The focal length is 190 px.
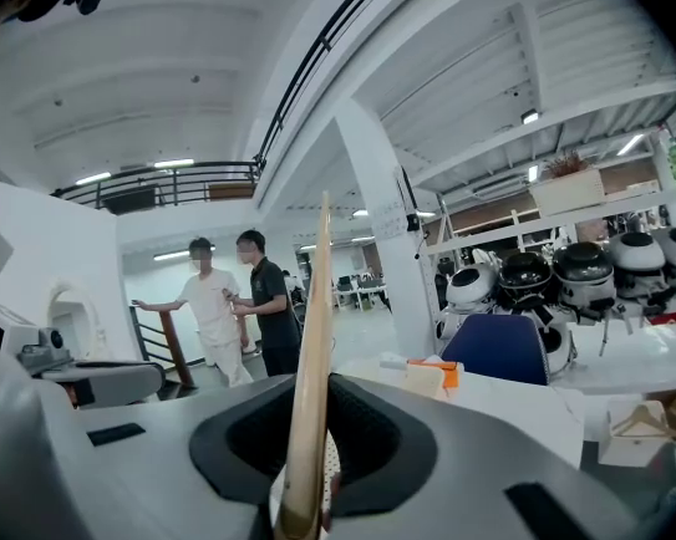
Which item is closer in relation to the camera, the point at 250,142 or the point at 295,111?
the point at 295,111

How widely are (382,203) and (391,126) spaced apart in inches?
55.90

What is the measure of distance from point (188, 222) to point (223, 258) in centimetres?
132.2

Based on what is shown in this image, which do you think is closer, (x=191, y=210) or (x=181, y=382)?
(x=181, y=382)

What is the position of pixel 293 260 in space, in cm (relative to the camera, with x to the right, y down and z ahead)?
(-108.5, -23.1, 446.5)

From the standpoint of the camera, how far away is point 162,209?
7.016 ft

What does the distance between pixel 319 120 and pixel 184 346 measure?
4313mm

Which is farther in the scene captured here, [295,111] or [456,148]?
[456,148]

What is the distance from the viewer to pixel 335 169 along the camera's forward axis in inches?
98.57

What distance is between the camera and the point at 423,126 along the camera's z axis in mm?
1885

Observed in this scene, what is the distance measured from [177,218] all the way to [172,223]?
11.0 cm

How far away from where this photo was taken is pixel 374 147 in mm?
1118

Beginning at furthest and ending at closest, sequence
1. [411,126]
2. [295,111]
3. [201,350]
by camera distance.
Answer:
[201,350], [411,126], [295,111]

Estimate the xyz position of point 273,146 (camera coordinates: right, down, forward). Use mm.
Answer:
(-1000, -2017, 2627)

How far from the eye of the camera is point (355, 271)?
6030mm

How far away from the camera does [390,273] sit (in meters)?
1.229

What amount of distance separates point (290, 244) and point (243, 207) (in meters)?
1.743

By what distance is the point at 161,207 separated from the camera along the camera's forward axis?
2197 mm

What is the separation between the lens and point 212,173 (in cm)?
271.6

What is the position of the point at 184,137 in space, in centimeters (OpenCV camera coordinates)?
(-396.3, -364.0, 348.9)

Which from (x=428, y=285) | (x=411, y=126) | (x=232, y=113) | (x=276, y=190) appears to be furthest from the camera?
(x=232, y=113)

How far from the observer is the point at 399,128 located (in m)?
1.898

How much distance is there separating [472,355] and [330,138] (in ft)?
6.167
